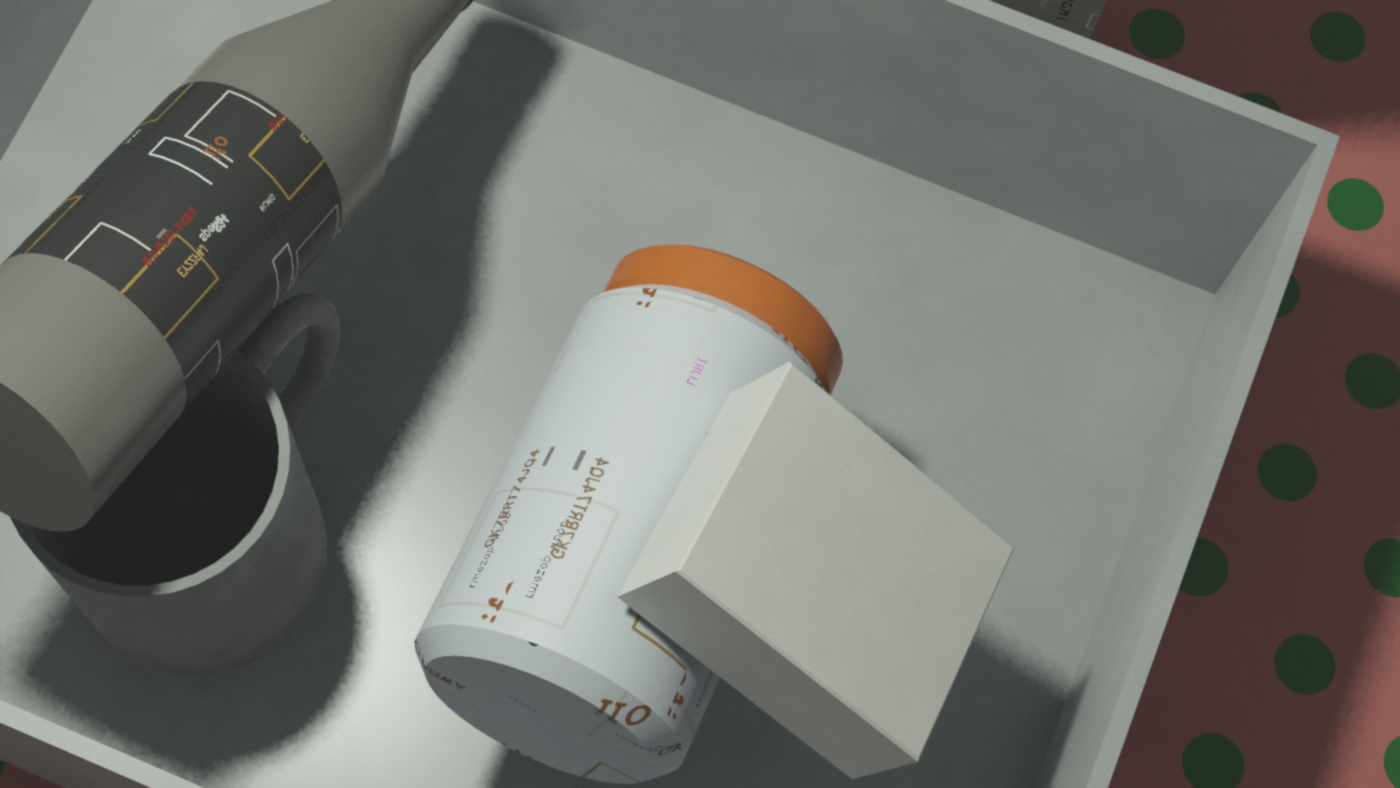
(1) Quick one: depth of the spot at pixel (261, 168)?
(a) 163.6 centimetres
(b) 101.3 centimetres
(c) 62.8 centimetres
Solution: (c) 62.8 centimetres
(2) farther from camera: the spot at pixel (400, 753) than the jar at (595, 510)?
(a) No
(b) Yes
Solution: (b) Yes
(3) Tell me the distance from the camera to the box at (819, 574).
(a) 33.1 centimetres
(b) 60.9 centimetres
(c) 18.0 centimetres
Solution: (b) 60.9 centimetres
(4) the depth at the spot at pixel (901, 402)?
(a) 76.9 centimetres
(b) 45.0 centimetres
Solution: (a) 76.9 centimetres
(5) Please tell me the depth of the spot at pixel (135, 473) as seen from the camera.
(a) 45.6 centimetres
(b) 74.5 centimetres
(c) 27.9 centimetres
Solution: (b) 74.5 centimetres
(6) Depth of the spot at pixel (505, 519) from the viewer?
(a) 121.4 centimetres
(b) 63.7 centimetres
Solution: (b) 63.7 centimetres
(7) How far is the jar at (595, 510) from the box at (819, 574)?
(a) 1.9 centimetres
(b) 6.4 centimetres
(c) 11.8 centimetres
(d) 3.5 centimetres
Solution: (b) 6.4 centimetres
(8) How far would I have to move to get from the spot at pixel (505, 519) to the spot at pixel (400, 753) in a straight line?
(a) 3.1 centimetres
(b) 24.3 centimetres
(c) 6.1 centimetres
(d) 12.2 centimetres
Solution: (d) 12.2 centimetres
